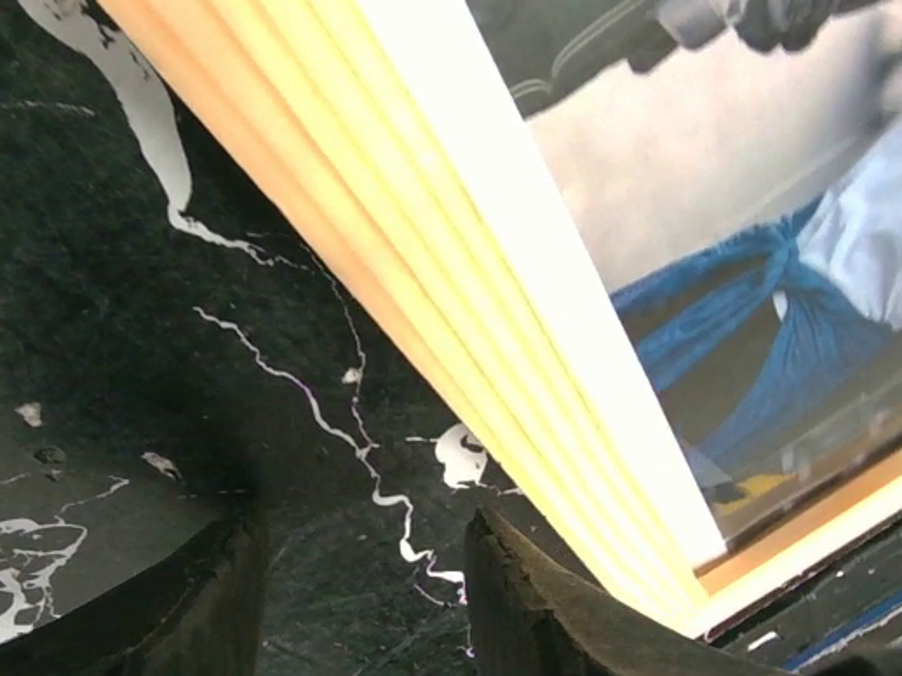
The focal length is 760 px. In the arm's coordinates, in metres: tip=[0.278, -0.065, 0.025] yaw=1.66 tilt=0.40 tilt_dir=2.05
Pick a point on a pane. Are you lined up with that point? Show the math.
Pane: at (836, 175)
Going straight down, the gripper lands at: (349, 489)
Error right in the image ≈ 0.088 m
Error up in the image ≈ 0.059 m
Image right, in the arm's axes = (cos(yaw), sin(yaw)) = (cos(1.66), sin(1.66)) = (-0.089, 0.996)
Image up, in the arm's axes = (-sin(yaw), cos(yaw)) = (-0.996, -0.089)
Move = error right × image right + error up × image up = 0.088 × (-0.089, 0.996) + 0.059 × (-0.996, -0.089) = (-0.067, 0.082) m
Goal = tip + move = (0.278, -0.065) + (-0.067, 0.082) = (0.211, 0.017) m
Length of the move = √((-0.067)² + 0.082²) = 0.106 m
Lined up (within 0.02 m)? 0.106 ≥ 0.02, so no
